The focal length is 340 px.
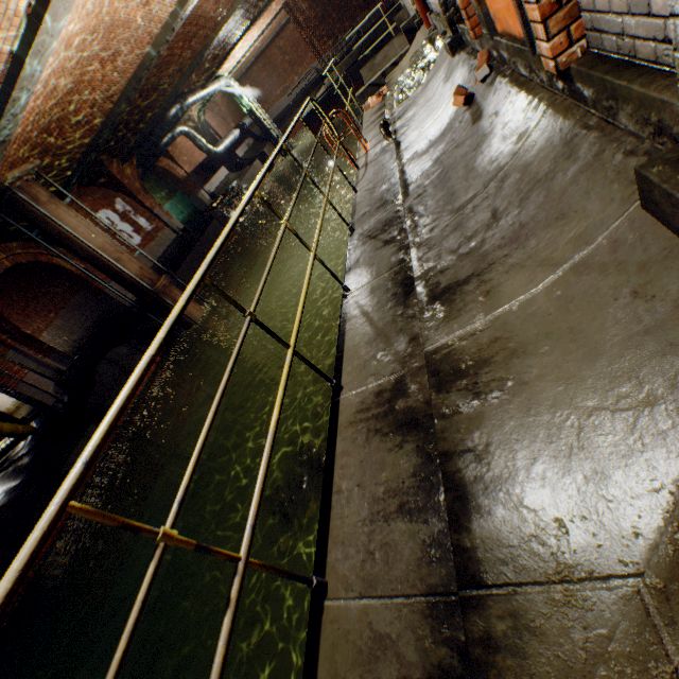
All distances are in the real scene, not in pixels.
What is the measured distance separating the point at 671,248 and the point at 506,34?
2.75m

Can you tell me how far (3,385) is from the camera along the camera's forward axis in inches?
411

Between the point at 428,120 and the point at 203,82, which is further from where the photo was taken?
the point at 203,82

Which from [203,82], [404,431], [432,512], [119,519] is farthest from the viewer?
[203,82]

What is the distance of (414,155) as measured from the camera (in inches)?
169

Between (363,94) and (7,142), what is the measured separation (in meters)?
8.16

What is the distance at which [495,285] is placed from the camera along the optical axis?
202 centimetres

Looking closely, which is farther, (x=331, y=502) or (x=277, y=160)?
(x=277, y=160)

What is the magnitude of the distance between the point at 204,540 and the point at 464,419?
1122 centimetres

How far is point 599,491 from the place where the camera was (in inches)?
45.2

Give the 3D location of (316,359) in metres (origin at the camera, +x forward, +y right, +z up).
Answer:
(13.50, -0.91, -0.78)

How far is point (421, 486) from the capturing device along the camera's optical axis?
1.74 m

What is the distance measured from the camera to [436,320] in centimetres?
223

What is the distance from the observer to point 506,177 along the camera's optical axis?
2447 millimetres

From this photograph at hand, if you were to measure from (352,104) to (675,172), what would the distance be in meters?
23.0

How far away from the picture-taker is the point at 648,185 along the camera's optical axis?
1.26 meters

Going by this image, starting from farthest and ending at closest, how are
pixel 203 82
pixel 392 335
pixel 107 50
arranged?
pixel 203 82, pixel 107 50, pixel 392 335

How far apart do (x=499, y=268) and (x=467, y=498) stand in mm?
1345

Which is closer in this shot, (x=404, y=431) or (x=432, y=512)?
(x=432, y=512)

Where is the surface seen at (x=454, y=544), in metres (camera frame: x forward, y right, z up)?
(1.39, 0.47, -0.84)

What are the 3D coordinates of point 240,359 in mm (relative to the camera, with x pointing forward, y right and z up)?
(13023, -3805, -753)

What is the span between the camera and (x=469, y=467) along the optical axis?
153 cm

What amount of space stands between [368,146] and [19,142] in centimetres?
808
